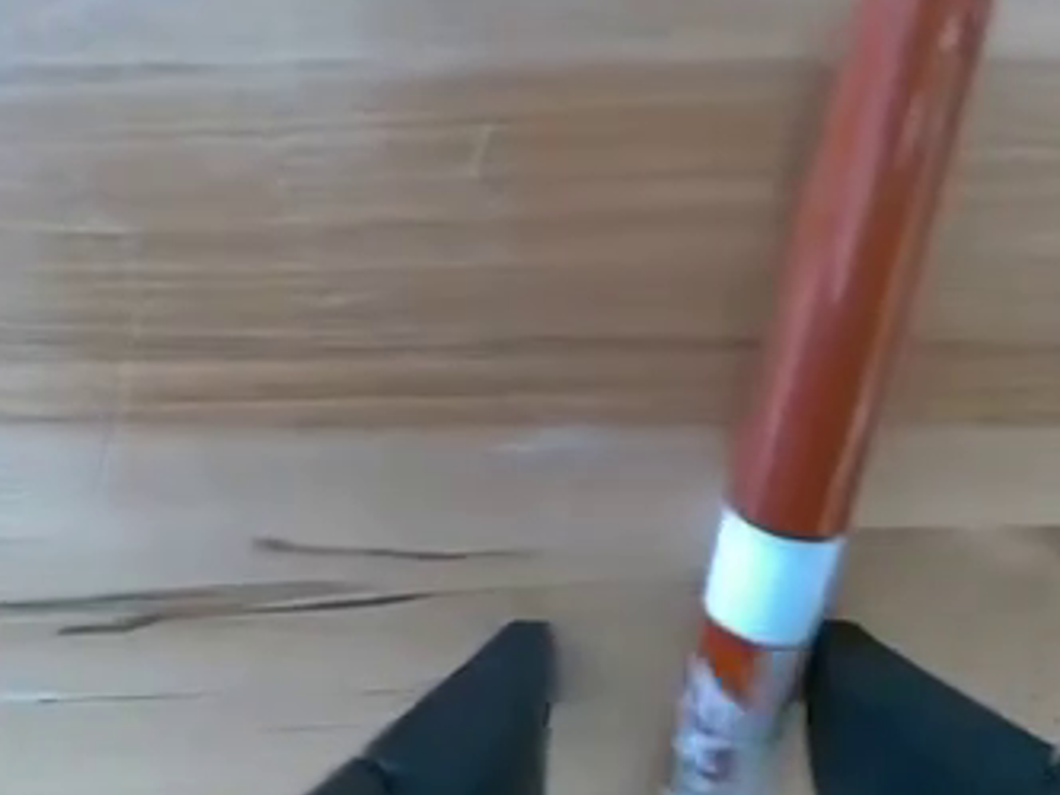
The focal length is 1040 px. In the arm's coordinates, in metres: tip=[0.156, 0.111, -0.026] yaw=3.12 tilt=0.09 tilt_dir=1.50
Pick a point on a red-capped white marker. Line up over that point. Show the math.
Red-capped white marker: at (777, 518)
Spot straight below the gripper: (687, 663)
Error right in the image: about 0.006 m
Error up in the image: about 0.023 m
Image right, in the arm's axes = (cos(yaw), sin(yaw)) = (cos(3.12), sin(3.12)) = (-1.000, 0.022)
Image up, in the arm's axes = (-sin(yaw), cos(yaw)) = (-0.022, -1.000)
Move = error right * image right + error up * image up = 0.006 * (-1.000, 0.022) + 0.023 * (-0.022, -1.000) = (-0.007, -0.023) m
New position = tip + move = (0.156, 0.111) + (-0.007, -0.023) = (0.149, 0.088) m
Distance to move = sqrt((-0.007)^2 + (-0.023)^2) = 0.024 m
Lined up to begin with (within 0.02 m)? 0.024 >= 0.02, so no
